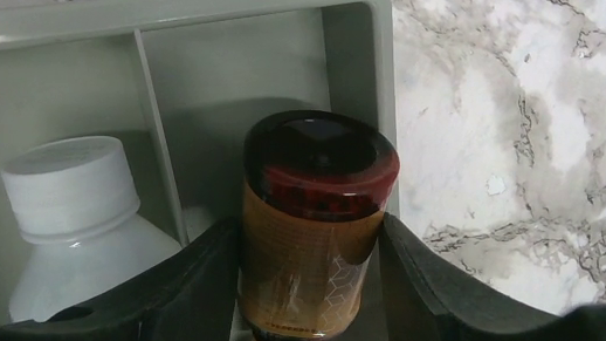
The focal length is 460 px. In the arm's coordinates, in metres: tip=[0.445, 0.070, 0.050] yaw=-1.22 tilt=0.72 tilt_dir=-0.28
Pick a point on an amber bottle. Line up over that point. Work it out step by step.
Amber bottle: pixel (317, 174)
Going straight down, the gripper lands at: (310, 225)
Error right in the image ~ -0.007 m
Error up in the image ~ 0.025 m
Image right, in the arm's axes = (cos(yaw), sin(yaw)) = (cos(-1.22), sin(-1.22)) = (0.344, -0.939)
Image up, in the arm's axes = (-sin(yaw), cos(yaw)) = (0.939, 0.344)
Move = error right * image right + error up * image up = -0.007 * (0.344, -0.939) + 0.025 * (0.939, 0.344) = (0.021, 0.015) m
Target = tip + move = (0.445, 0.070) + (0.021, 0.015) = (0.466, 0.085) m
Distance to move = sqrt(0.021**2 + 0.015**2) = 0.026 m
Lined up to begin with (within 0.02 m)? 0.026 >= 0.02, so no
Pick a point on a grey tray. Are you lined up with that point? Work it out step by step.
Grey tray: pixel (380, 34)
Going straight down, the gripper lands at: (310, 225)
Error right in the image ~ 0.024 m
Error up in the image ~ 0.058 m
Image right, in the arm's axes = (cos(yaw), sin(yaw)) = (cos(-1.22), sin(-1.22)) = (0.344, -0.939)
Image up, in the arm's axes = (-sin(yaw), cos(yaw)) = (0.939, 0.344)
Move = error right * image right + error up * image up = 0.024 * (0.344, -0.939) + 0.058 * (0.939, 0.344) = (0.063, -0.003) m
Target = tip + move = (0.445, 0.070) + (0.063, -0.003) = (0.508, 0.067) m
Distance to move = sqrt(0.063**2 + (-0.003)**2) = 0.063 m
Lined up (within 0.02 m)? 0.063 >= 0.02, so no
